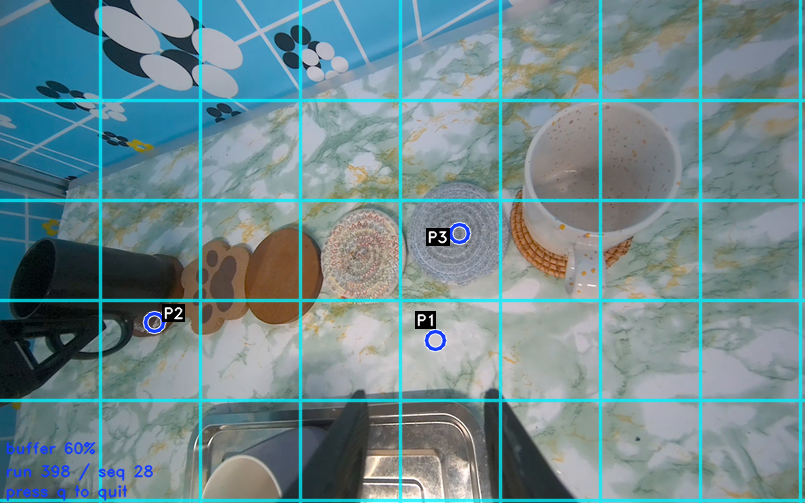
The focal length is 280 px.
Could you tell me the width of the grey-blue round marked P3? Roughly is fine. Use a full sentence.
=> The grey-blue round marked P3 measures 11 centimeters across.
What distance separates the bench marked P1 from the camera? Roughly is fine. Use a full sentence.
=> The camera is separated from the bench marked P1 by 29 centimeters.
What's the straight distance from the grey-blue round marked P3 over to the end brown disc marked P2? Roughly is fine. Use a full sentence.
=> The distance of the grey-blue round marked P3 from the end brown disc marked P2 is about 43 centimeters.
